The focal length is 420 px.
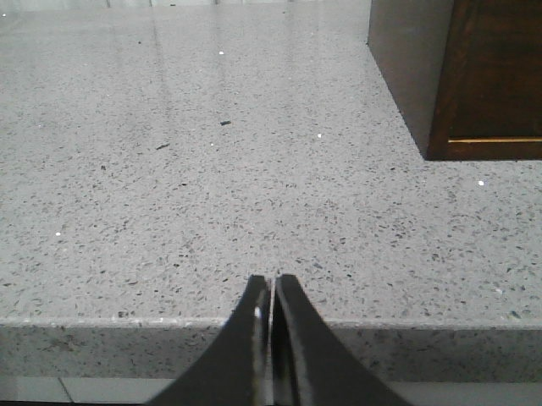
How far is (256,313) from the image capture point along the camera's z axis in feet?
0.294

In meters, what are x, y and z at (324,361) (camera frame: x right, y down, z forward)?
(0.009, 0.031, 0.073)

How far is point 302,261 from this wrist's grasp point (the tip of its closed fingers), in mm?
82

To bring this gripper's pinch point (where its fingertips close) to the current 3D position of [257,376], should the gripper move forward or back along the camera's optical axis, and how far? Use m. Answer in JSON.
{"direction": "back", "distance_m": 0.048}

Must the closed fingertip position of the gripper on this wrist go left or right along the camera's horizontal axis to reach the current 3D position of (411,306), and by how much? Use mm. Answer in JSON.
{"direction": "right", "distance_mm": 58}

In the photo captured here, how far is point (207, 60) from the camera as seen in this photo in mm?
465

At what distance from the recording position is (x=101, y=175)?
27.2 cm

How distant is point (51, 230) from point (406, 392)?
19.5 centimetres

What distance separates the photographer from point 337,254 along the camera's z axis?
0.199m

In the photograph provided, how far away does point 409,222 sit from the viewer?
0.214 meters

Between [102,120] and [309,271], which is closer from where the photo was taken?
[309,271]

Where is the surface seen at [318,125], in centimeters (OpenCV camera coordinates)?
(3.5, -4.6, 31.4)

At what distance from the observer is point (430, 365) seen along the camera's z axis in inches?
6.81

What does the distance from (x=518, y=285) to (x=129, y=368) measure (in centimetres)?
17.1

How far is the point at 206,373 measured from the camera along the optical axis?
2.70 inches

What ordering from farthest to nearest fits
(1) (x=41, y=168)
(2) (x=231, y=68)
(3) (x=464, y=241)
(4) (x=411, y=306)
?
(2) (x=231, y=68) > (1) (x=41, y=168) > (3) (x=464, y=241) > (4) (x=411, y=306)

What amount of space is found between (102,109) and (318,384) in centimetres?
34.8

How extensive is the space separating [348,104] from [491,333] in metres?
0.220

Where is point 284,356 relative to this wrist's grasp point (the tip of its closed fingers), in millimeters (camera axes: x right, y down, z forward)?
(3, 1, -32)

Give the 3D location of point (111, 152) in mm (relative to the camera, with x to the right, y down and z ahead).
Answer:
(-113, -24, 296)

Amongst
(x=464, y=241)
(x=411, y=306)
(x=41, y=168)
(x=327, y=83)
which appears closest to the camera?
(x=411, y=306)

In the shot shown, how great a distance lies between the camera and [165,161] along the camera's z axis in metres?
0.283

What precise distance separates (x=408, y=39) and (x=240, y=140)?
5.55 inches

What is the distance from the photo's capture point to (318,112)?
332 millimetres

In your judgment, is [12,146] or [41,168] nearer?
[41,168]

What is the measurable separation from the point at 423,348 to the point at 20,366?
0.176 metres

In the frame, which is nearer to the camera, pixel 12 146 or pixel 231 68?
pixel 12 146
